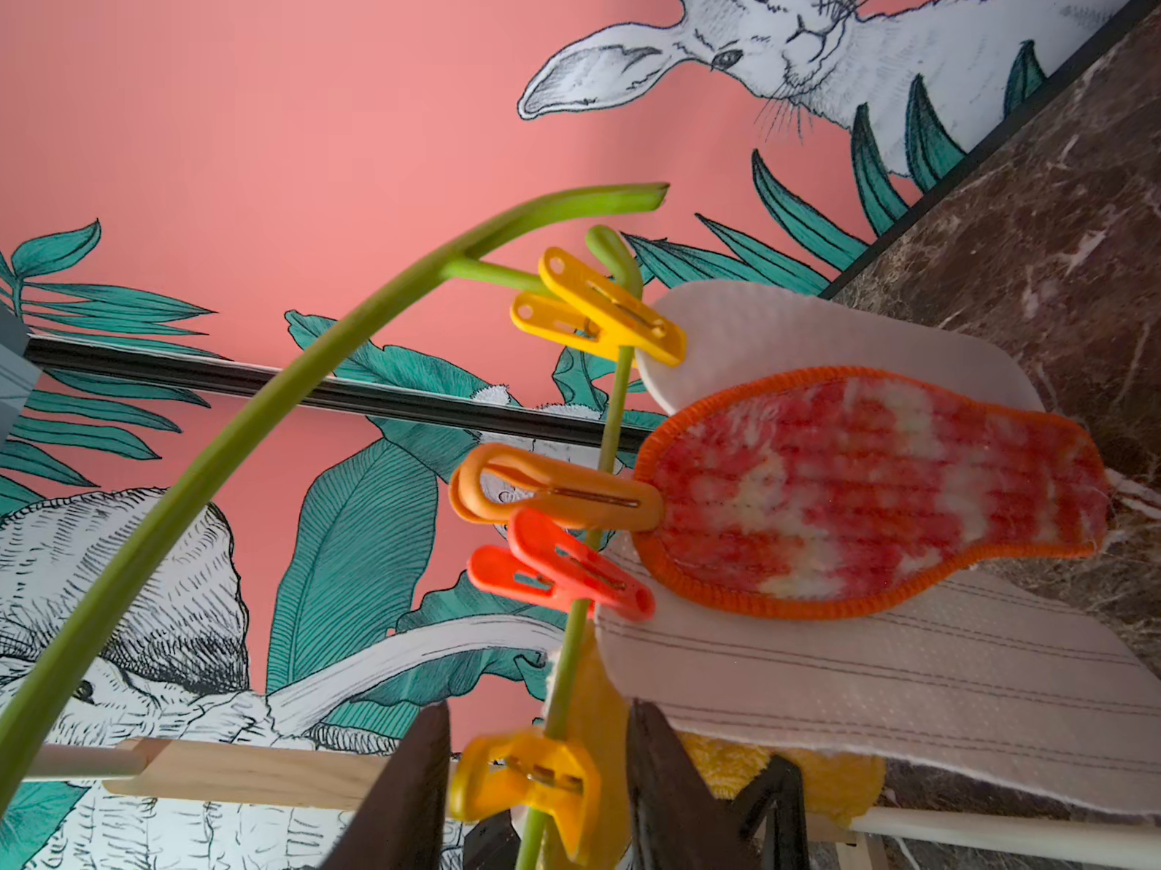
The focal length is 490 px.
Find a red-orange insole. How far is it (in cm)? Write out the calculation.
Position in the image: (877, 495)
Edge pixels: (872, 368), (872, 613)
Span in pixels = 613 - 368 = 245 px
Real span ~ 7.5 cm
Distance = focal length * real span / span in pixels = 490 * 7.5 / 245 = 15.0 cm
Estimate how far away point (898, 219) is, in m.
0.379
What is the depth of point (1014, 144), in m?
0.283
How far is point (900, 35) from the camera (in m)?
0.283
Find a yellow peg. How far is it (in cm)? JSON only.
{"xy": [533, 779], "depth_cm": 11.2}
